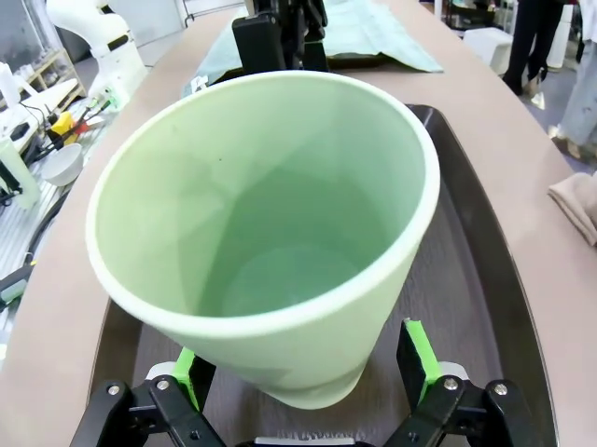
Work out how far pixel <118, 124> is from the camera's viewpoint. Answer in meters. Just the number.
0.439
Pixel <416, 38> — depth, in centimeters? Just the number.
49.6
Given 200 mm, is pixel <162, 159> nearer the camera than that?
Yes
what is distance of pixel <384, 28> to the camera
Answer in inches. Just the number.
19.6
